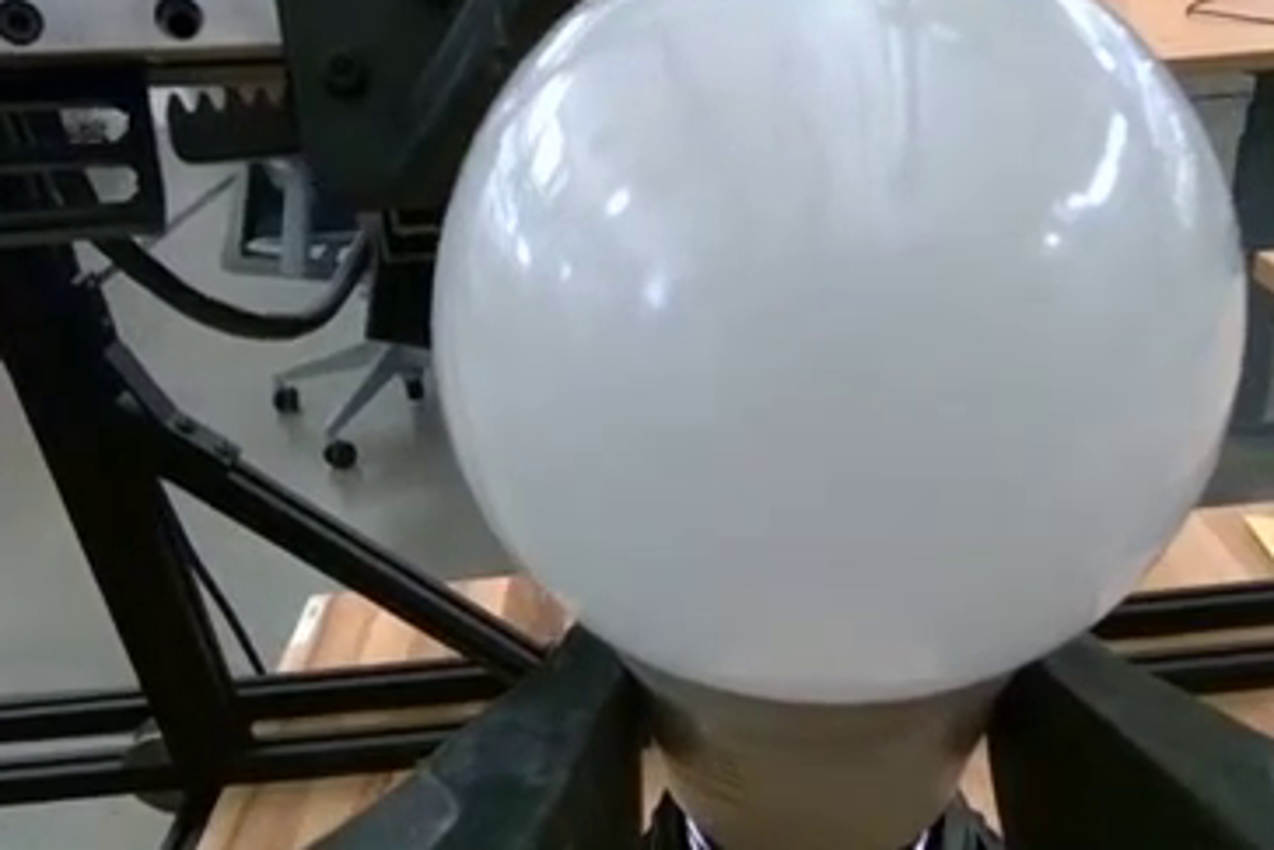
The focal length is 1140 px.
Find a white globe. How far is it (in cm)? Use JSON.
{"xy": [841, 278], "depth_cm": 6.8}
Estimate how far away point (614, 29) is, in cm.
7.4
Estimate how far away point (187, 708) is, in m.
0.600
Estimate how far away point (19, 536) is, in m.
2.197
